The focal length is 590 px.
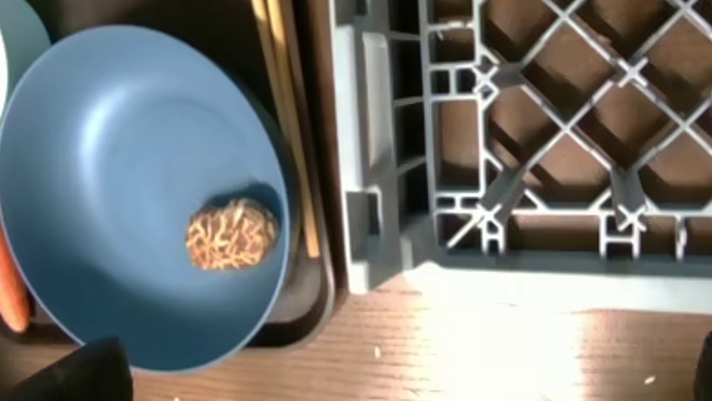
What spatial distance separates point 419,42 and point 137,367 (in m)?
0.246

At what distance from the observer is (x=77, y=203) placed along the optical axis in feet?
1.330

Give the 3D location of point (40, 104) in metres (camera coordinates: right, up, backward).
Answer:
(-0.187, 0.058, -0.370)

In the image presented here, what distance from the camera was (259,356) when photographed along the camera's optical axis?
40.4 centimetres

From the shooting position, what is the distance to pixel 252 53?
13.84 inches

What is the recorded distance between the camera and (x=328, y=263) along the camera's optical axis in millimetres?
359

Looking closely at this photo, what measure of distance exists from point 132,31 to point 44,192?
0.132m

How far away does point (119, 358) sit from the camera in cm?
10.0

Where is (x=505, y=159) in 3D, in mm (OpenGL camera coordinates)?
(80, 22, -309)

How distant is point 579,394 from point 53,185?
347 mm

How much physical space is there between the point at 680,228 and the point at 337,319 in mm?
205

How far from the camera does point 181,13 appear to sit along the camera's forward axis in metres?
0.364

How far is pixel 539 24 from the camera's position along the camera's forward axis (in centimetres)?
28.7

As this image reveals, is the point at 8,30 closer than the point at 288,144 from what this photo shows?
No

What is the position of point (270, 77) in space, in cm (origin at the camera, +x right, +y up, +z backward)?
(-4.8, 7.2, -34.6)

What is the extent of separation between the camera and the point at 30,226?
393 mm

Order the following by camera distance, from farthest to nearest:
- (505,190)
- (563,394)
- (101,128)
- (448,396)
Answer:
(101,128) → (448,396) → (563,394) → (505,190)

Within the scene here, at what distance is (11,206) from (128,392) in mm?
334

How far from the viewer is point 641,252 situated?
0.940 feet

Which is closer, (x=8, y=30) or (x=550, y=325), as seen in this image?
(x=550, y=325)

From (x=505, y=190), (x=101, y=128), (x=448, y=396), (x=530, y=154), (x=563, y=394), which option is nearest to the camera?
(x=505, y=190)

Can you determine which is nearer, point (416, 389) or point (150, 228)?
point (416, 389)

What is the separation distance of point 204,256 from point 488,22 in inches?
8.40
